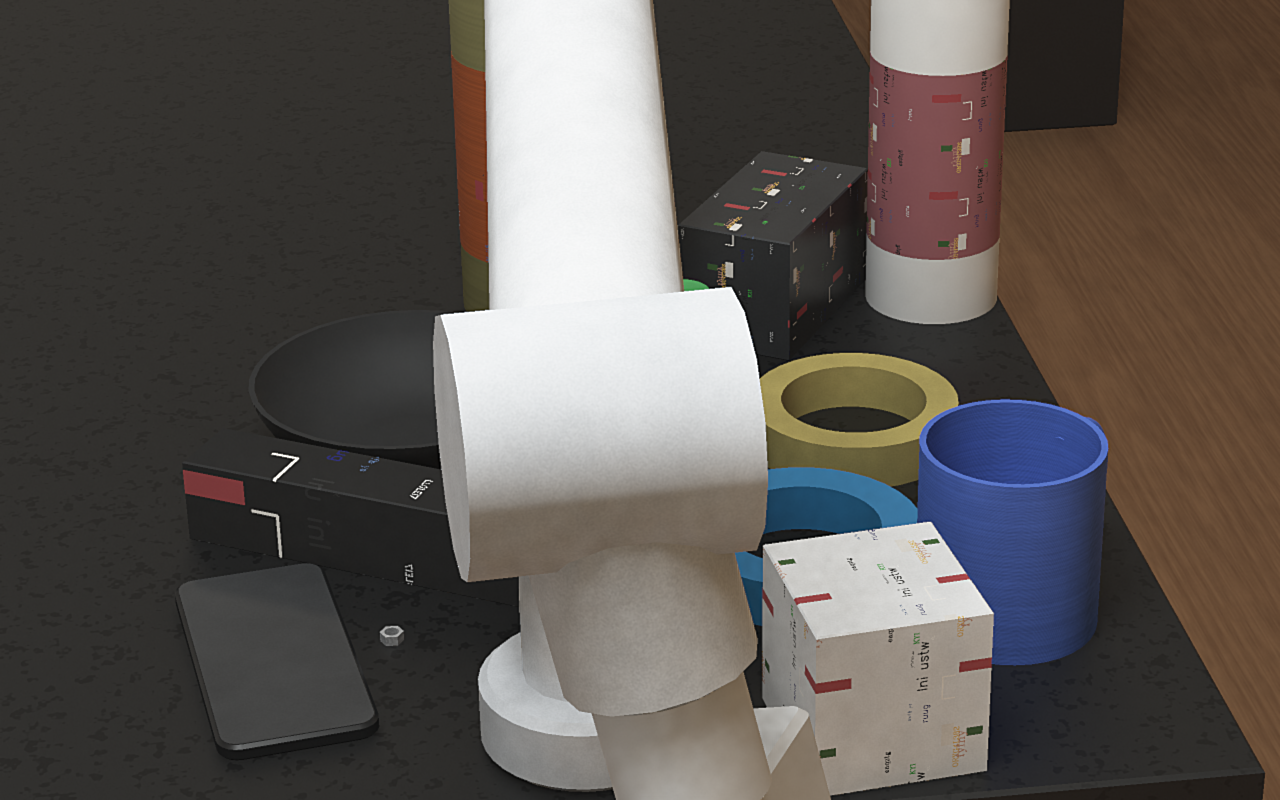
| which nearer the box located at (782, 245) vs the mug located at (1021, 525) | The mug. |
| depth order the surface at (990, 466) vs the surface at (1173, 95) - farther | The surface at (1173, 95). |
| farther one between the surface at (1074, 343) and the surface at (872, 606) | The surface at (1074, 343). |
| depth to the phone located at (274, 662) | 133 cm. |
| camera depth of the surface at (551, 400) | 73 cm. |
